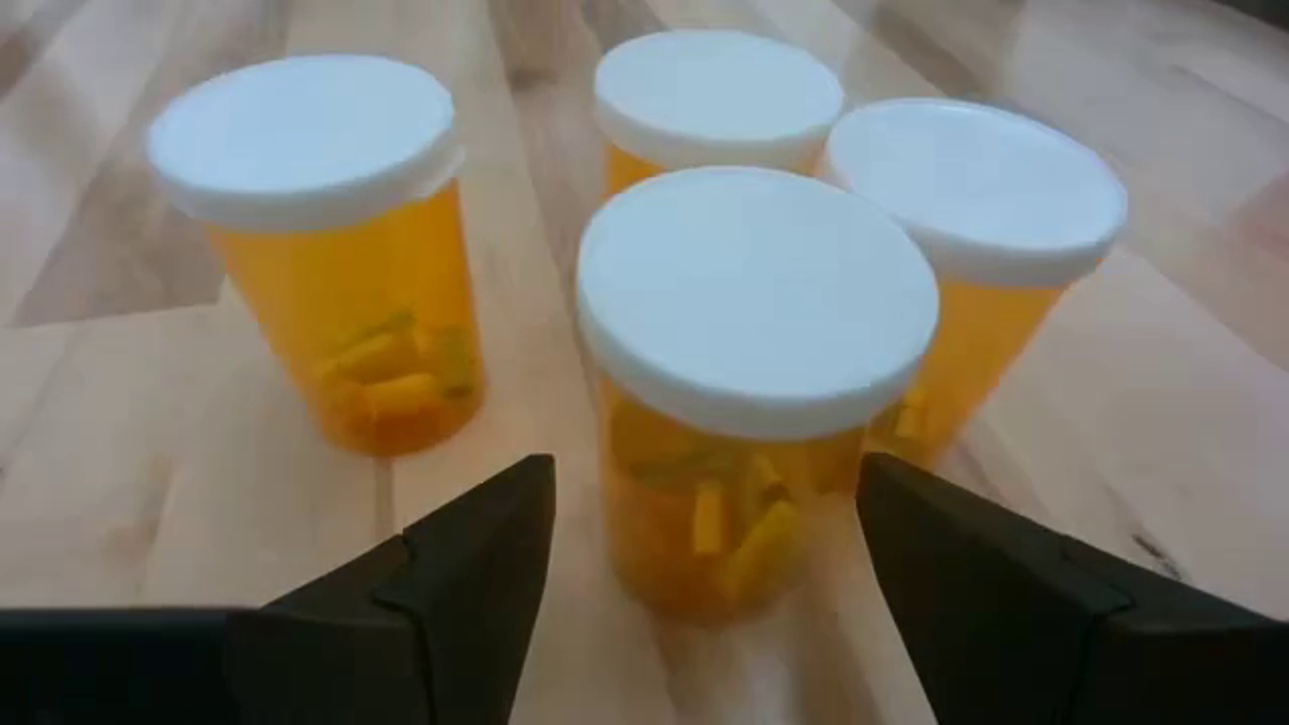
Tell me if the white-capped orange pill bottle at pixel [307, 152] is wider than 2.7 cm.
Yes

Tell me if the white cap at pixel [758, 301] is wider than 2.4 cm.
Yes

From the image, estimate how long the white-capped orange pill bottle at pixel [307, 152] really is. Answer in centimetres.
7.3 cm

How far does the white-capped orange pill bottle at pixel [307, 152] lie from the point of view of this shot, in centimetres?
9.5 cm

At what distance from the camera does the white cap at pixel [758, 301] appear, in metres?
0.077 m

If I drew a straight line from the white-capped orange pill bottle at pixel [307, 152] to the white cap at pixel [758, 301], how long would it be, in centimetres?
6.9 cm

